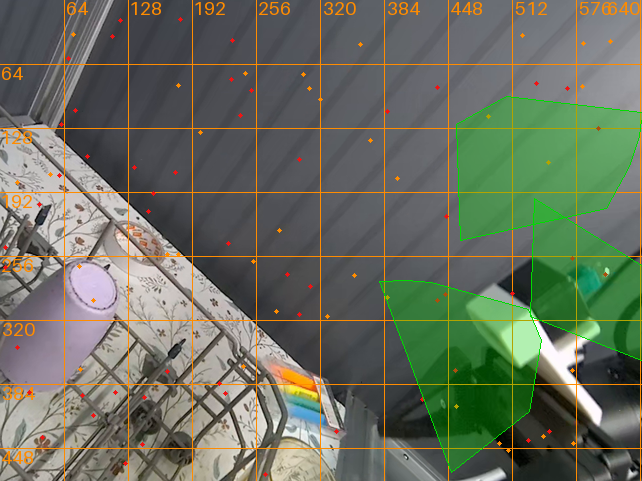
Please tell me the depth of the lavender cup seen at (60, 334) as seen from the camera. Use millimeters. About 326 millimeters
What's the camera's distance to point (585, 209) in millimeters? About 692 millimeters
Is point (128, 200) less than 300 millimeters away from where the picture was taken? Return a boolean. False
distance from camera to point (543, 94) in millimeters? About 659 millimeters
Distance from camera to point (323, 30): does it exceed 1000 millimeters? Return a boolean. False
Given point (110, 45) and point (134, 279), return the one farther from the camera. Point (110, 45)
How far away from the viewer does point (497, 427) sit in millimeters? About 327 millimeters
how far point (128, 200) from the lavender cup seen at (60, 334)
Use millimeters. About 503 millimeters
